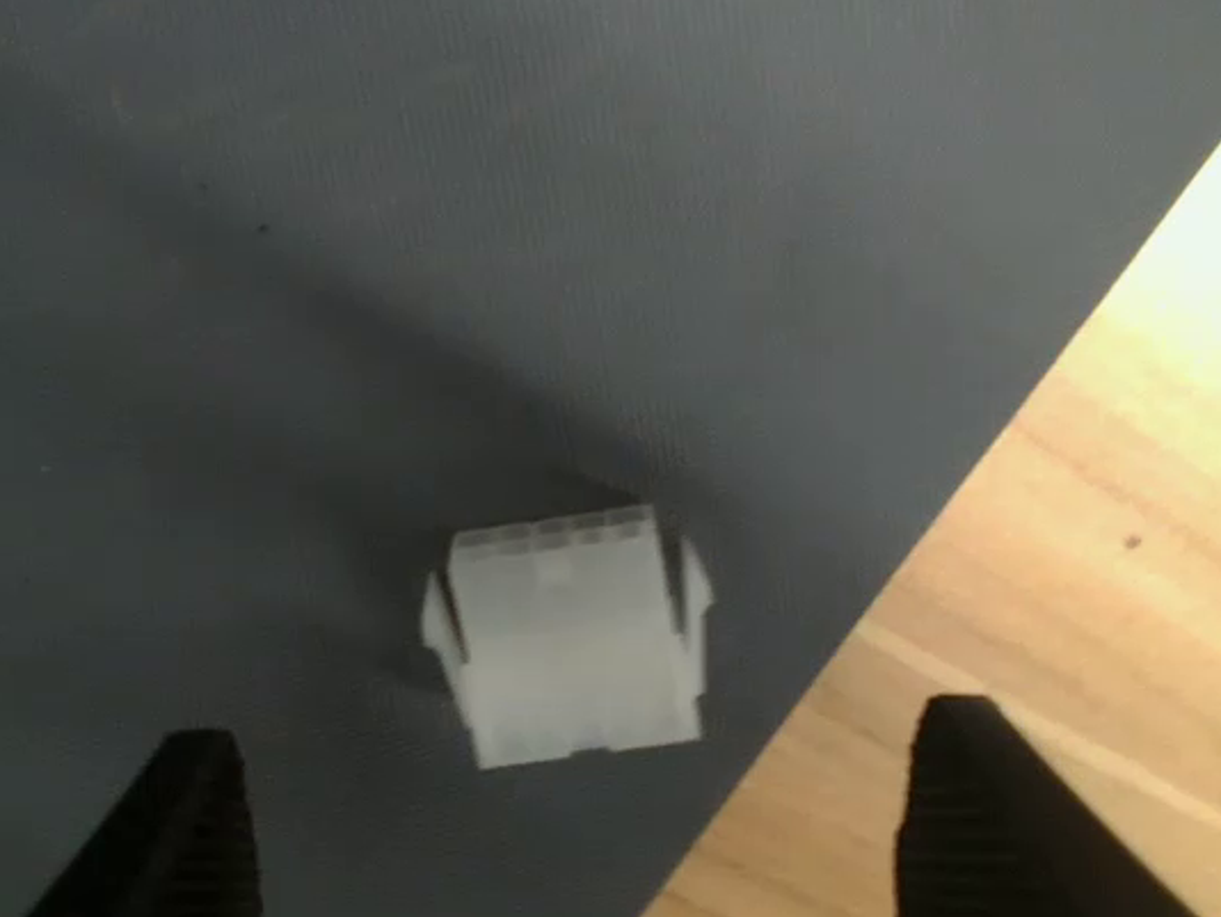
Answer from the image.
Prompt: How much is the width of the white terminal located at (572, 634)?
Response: 31 millimetres

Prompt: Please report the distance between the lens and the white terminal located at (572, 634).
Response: 151 millimetres

